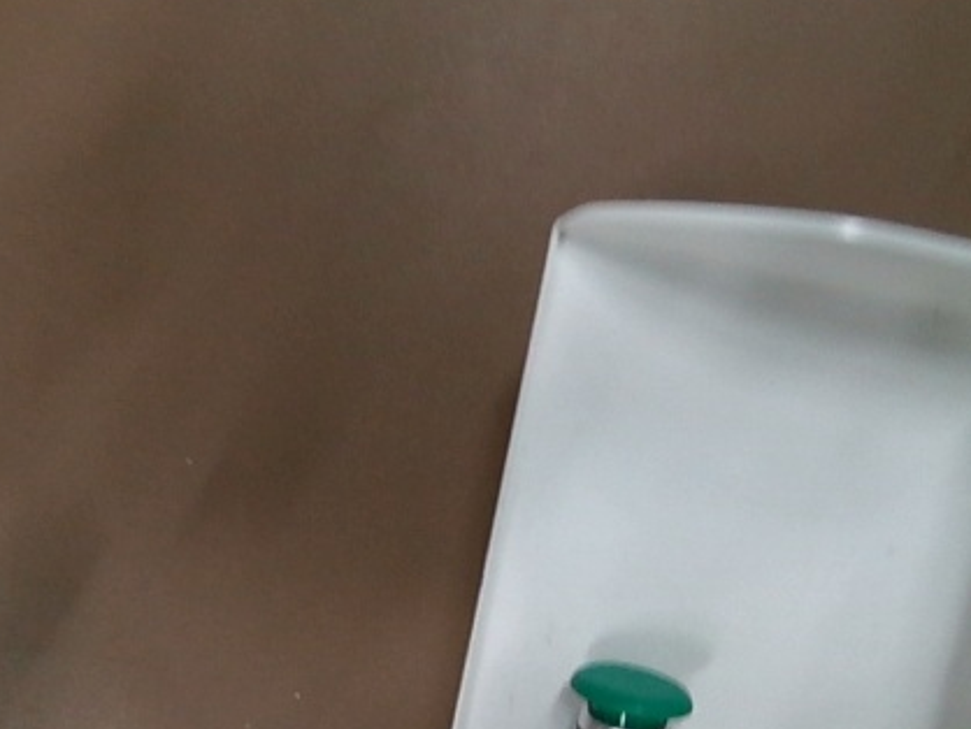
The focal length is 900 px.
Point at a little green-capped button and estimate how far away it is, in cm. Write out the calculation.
Pixel: (630, 695)
Opposite edges: (573, 684), (691, 710)
Apparent span = sqrt((691 - 573)**2 + (710 - 684)**2) = 121 px
Real span ~ 3.7 cm
Depth = focal length * real span / apparent span = 900 * 3.7 / 121 = 27.5 cm
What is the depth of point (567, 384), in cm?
29.7
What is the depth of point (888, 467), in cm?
30.2
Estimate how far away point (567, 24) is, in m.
0.367
